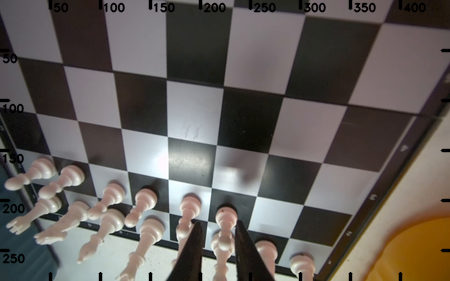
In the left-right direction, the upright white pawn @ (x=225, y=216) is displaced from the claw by 0.7 centimeters to the right.
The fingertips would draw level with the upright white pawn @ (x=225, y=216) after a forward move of 1.5 centimeters.
